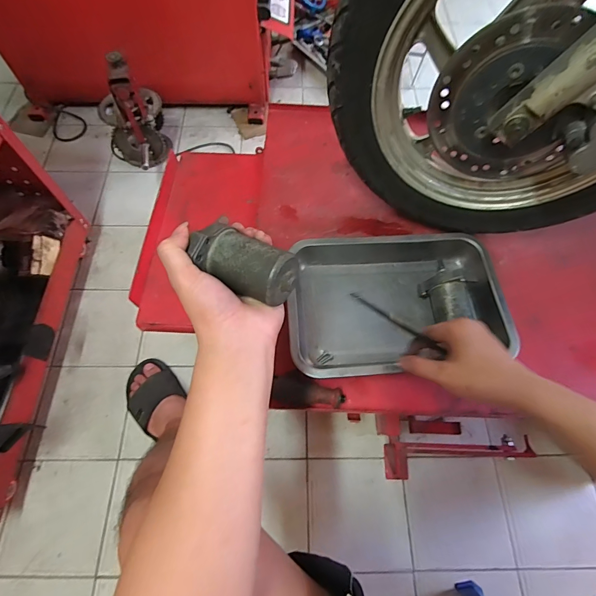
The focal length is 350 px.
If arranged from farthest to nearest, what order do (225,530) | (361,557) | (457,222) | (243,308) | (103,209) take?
(103,209) → (361,557) → (457,222) → (243,308) → (225,530)

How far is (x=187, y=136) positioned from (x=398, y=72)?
873 millimetres

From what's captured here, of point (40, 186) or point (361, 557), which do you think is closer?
point (361, 557)

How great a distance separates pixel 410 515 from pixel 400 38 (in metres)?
0.799

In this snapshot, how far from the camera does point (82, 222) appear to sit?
0.898m

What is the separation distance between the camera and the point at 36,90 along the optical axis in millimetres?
1109

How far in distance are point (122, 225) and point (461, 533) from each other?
1.096 metres

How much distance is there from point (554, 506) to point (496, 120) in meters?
0.734

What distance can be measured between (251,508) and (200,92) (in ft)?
4.113

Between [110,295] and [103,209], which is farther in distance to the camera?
[103,209]

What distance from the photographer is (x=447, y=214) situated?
55.6 cm

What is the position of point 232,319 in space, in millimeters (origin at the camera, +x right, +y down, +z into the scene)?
(-52, 17, 284)

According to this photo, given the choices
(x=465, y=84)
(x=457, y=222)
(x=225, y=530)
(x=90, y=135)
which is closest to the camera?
(x=225, y=530)

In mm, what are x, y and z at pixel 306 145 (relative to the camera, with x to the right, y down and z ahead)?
(15, -290, 676)

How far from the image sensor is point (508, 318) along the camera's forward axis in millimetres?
491

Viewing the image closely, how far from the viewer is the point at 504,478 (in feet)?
2.393

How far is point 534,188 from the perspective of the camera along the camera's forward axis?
1.630 ft

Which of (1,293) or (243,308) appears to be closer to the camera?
(243,308)

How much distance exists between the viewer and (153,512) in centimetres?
24.4

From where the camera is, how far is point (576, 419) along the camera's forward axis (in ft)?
0.990

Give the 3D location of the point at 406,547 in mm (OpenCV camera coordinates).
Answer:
(211, 482, 687)

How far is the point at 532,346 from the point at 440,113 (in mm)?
365

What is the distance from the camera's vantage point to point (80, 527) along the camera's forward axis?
69.9cm
